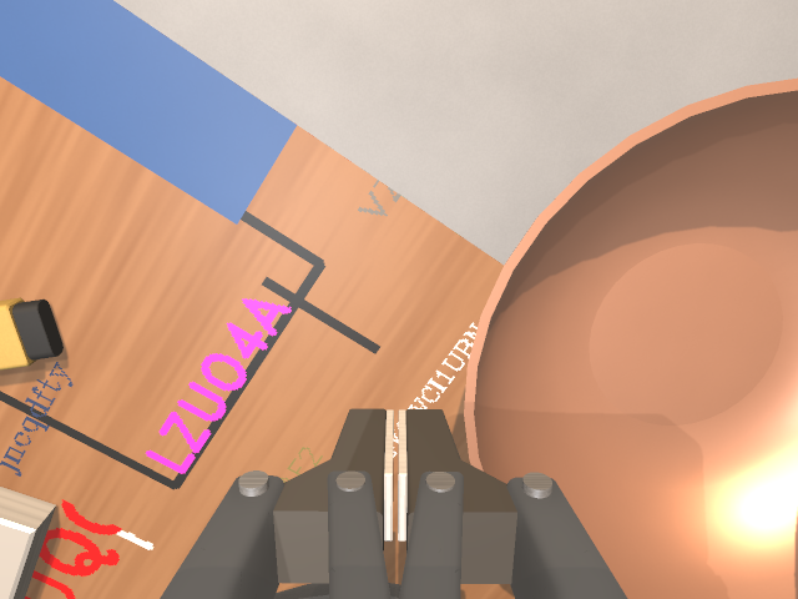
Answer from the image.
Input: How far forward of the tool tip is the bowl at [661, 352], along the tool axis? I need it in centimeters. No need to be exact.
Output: Approximately 10 cm.
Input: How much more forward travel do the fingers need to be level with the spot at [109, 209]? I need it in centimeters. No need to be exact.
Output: Estimated 10 cm.
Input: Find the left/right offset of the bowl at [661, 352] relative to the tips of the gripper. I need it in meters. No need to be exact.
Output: 0.10 m to the right.
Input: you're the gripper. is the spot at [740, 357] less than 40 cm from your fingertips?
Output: Yep.
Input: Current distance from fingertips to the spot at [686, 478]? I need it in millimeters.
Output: My estimate: 165 mm.
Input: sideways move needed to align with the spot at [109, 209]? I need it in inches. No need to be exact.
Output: I'd say 4 in to the left.
